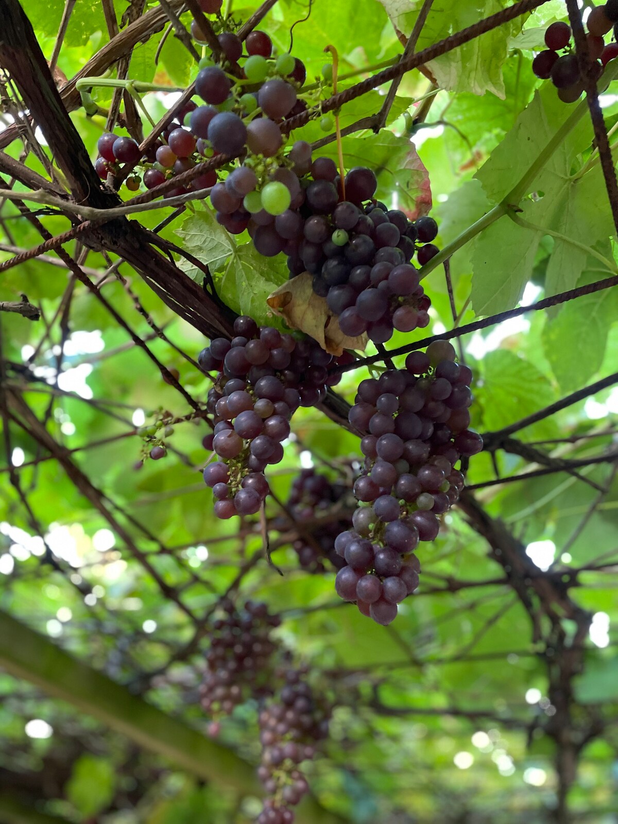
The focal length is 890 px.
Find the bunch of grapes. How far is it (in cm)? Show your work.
Pixel: (404, 474)
Opposite edges: (366, 615), (439, 340)
Apparent size = √((439 − 366)² + (615 − 340)²) = 285 px
Actual size ≈ 16.3 cm
Depth = focal length × actual size / apparent size = 890 × 16.3 / 285 = 50.9 cm
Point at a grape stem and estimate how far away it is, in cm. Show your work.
Pixel: (337, 123)
Opposite edges: (330, 45), (344, 199)
Apparent size = √((344 − 330)² + (199 − 45)²) = 155 px
Actual size ≈ 8.6 cm
Depth = focal length × actual size / apparent size = 890 × 8.6 / 155 = 49.4 cm
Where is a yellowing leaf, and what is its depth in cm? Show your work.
Pixel: (311, 315)
Opposite edges: (279, 287), (362, 349)
Apparent size = √((362 − 279)² + (349 − 287)²) = 104 px
Actual size ≈ 6.1 cm
Depth = focal length × actual size / apparent size = 890 × 6.1 / 104 = 52.2 cm
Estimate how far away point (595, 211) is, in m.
0.593
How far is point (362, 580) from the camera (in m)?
0.488
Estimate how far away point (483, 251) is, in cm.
58.1
